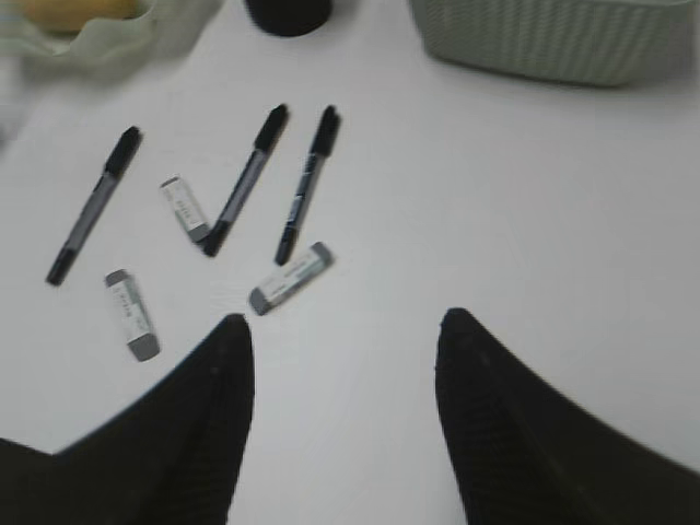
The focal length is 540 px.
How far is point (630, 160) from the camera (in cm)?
36.5
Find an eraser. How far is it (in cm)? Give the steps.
Pixel: (290, 278)
Edges: (251, 307), (327, 249)
Size in the image = sqrt((327 - 251)^2 + (307 - 249)^2) = 96 px
Actual size: about 6.1 cm
Depth = focal length * actual size / size in the image = 540 * 6.1 / 96 = 34.3 cm
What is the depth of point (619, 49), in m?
0.354
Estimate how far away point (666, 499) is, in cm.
5.8
